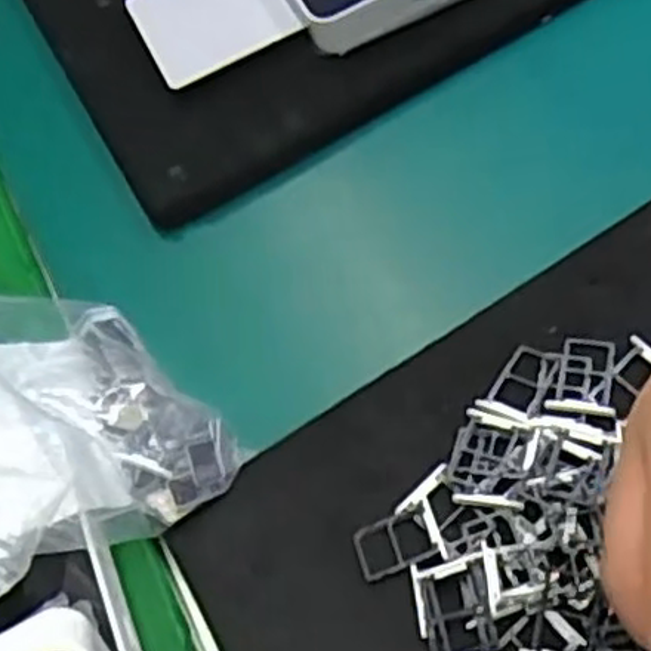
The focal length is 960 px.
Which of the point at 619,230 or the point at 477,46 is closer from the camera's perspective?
the point at 619,230

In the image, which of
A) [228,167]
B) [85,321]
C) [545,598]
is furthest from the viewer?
[228,167]

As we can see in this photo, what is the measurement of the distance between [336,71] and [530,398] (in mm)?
147

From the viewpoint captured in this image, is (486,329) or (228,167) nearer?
(486,329)

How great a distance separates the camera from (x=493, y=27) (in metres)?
0.34

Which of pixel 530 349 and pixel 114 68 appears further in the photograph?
pixel 114 68

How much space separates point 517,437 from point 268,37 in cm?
17.8

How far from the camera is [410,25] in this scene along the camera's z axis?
34.7 cm

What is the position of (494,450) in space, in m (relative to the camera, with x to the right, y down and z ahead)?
(0.047, 0.035, 0.263)

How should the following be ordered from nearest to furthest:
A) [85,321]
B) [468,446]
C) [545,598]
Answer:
[545,598] < [468,446] < [85,321]

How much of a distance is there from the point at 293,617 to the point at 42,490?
0.07m

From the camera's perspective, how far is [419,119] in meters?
0.34

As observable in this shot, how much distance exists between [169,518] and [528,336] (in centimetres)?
11.5

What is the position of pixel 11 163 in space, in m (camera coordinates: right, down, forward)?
(-0.113, -0.059, 0.360)

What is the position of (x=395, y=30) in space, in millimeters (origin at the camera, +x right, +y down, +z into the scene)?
(26, -106, 346)

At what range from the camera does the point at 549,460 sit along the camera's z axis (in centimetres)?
25.4

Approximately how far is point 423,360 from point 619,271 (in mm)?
65

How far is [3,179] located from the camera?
14.00 inches

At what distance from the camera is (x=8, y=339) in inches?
11.44

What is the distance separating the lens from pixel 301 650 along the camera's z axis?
254 mm

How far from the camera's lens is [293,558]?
26.6 centimetres

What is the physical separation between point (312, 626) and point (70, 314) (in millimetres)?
123

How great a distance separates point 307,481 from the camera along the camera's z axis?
27.6 centimetres
